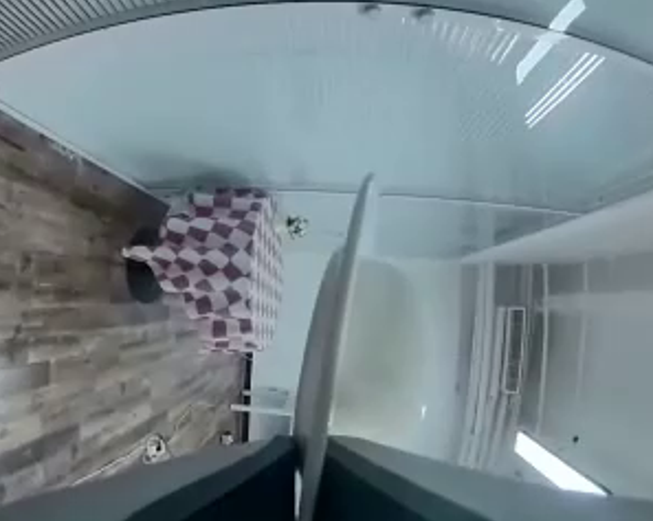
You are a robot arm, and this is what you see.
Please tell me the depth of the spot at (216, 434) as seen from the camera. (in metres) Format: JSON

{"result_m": 2.965}

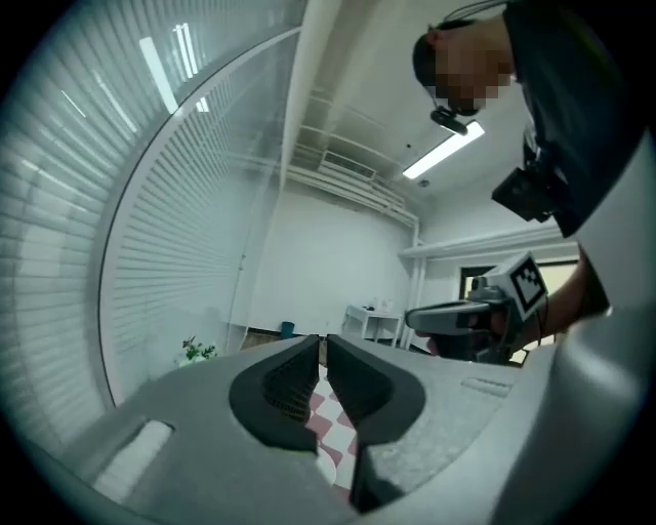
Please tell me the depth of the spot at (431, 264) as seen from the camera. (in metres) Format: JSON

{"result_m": 3.045}

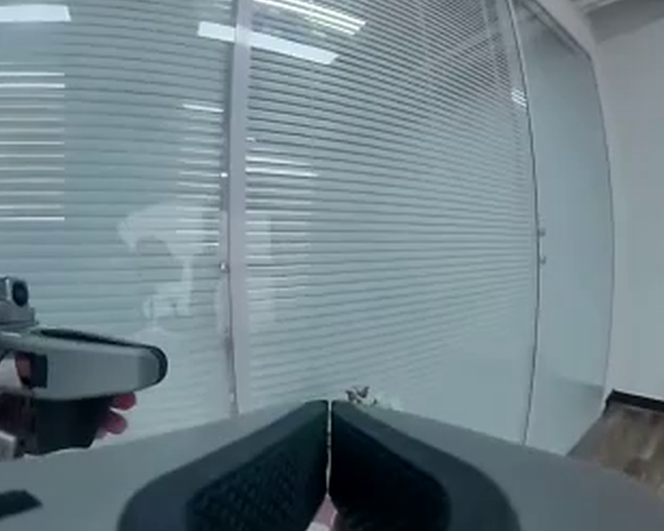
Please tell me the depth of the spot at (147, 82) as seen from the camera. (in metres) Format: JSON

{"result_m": 0.507}

